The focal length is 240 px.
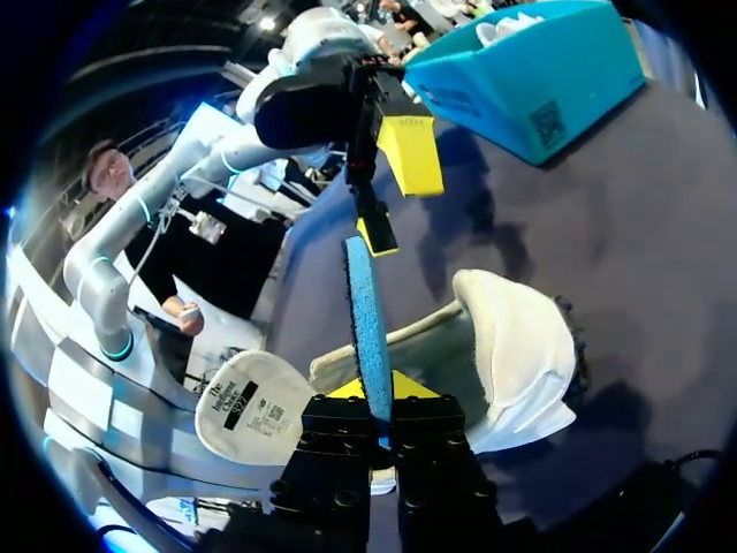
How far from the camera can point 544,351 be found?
0.069 metres

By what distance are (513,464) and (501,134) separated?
322mm

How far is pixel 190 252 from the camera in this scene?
627mm

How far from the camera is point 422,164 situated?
107 millimetres

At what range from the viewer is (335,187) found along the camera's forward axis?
0.703m

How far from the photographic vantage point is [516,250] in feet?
0.634

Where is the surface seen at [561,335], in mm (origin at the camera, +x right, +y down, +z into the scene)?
(67, 20, 73)

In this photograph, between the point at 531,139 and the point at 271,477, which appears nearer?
the point at 531,139

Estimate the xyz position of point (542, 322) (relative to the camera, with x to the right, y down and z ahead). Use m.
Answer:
(0.057, 0.014, 0.073)

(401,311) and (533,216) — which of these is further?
(401,311)

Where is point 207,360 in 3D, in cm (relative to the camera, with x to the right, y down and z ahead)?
(-202.8, 88.0, 213.2)

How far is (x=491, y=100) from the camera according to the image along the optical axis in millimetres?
169

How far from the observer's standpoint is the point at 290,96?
12.4cm

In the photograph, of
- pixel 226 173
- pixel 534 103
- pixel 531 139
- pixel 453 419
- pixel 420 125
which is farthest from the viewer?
pixel 226 173

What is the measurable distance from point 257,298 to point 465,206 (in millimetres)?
755

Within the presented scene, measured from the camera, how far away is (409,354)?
145 millimetres

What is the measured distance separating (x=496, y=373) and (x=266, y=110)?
0.206 m

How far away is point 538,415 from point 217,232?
91.4 centimetres

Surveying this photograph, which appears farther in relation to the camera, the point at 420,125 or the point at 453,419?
the point at 420,125

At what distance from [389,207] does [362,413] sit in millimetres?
358

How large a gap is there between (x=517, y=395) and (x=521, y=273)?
142mm

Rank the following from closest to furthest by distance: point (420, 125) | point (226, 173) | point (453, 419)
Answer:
point (453, 419)
point (420, 125)
point (226, 173)

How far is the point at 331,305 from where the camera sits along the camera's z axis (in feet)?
1.270
